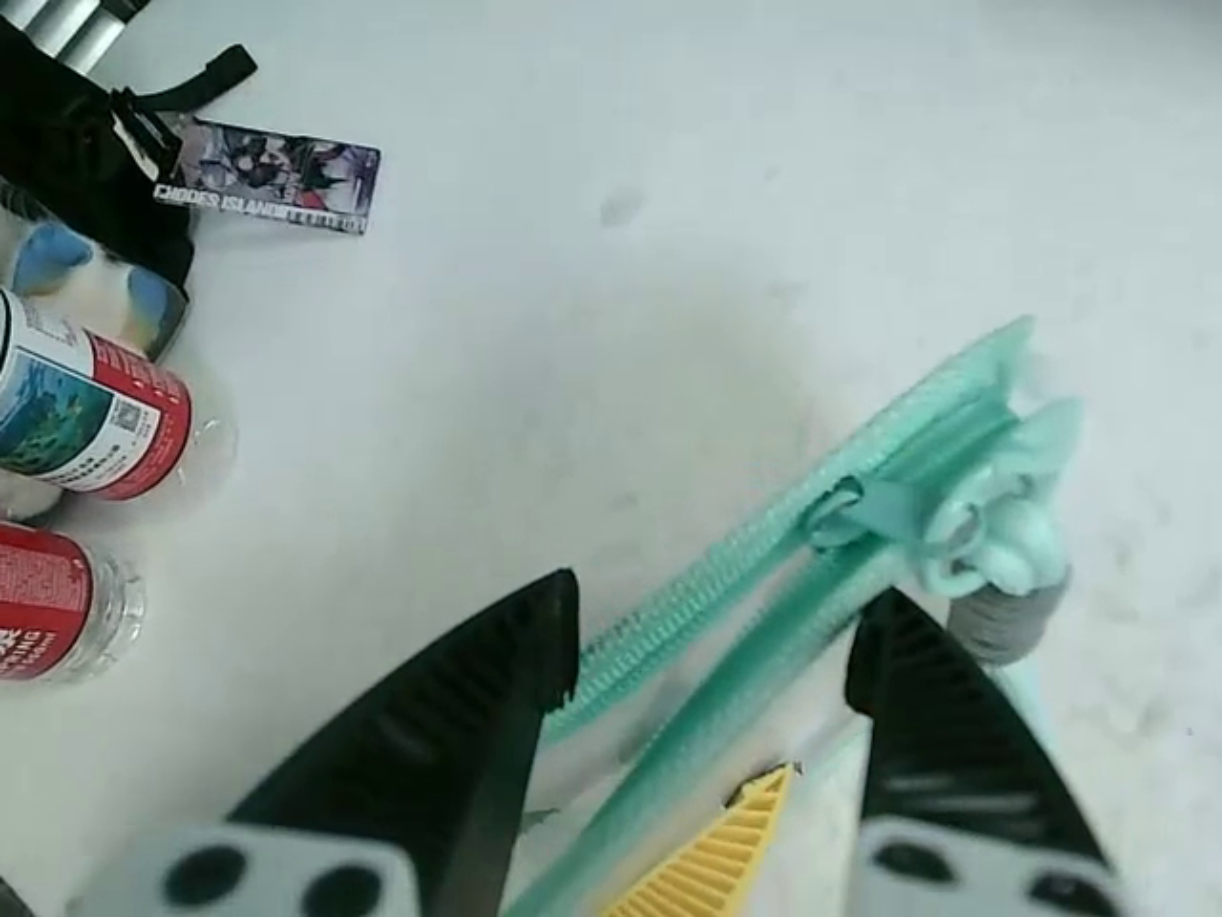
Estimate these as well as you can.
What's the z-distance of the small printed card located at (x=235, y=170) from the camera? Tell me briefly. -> 43.4 centimeters or so.
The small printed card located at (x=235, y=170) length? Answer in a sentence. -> It comes to about 9.5 centimeters.
